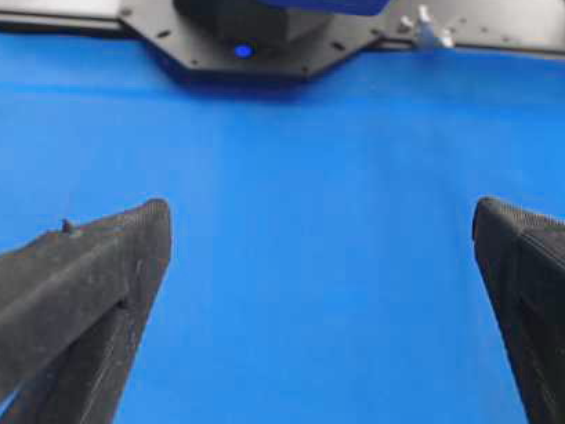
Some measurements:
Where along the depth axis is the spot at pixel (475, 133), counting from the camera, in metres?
It's 0.620 m away.
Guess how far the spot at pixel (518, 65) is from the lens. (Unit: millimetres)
It's about 644 mm away.
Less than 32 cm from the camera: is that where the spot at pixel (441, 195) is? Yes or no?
No.
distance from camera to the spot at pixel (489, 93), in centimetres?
About 64.5 cm from the camera.
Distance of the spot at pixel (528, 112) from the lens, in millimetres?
Around 639 mm.
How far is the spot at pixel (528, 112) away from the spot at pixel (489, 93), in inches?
Just about 1.2 in.
